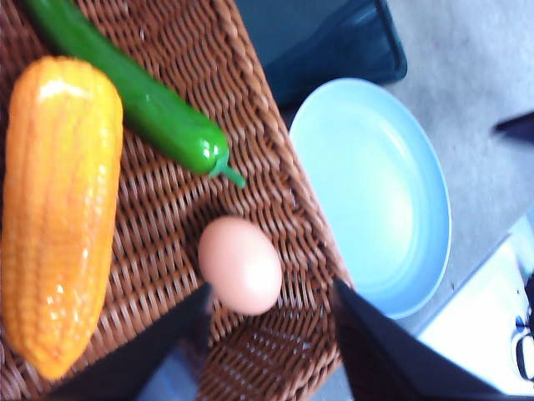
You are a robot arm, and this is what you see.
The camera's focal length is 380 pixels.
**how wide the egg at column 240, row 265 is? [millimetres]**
roughly 43 millimetres

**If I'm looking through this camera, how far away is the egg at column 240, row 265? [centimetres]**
Estimated at 21.0 centimetres.

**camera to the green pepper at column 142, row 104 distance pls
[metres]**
Maybe 0.208 metres.

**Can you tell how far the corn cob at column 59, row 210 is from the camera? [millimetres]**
Roughly 159 millimetres.

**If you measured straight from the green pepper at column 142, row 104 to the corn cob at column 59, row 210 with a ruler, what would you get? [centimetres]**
~7.7 centimetres

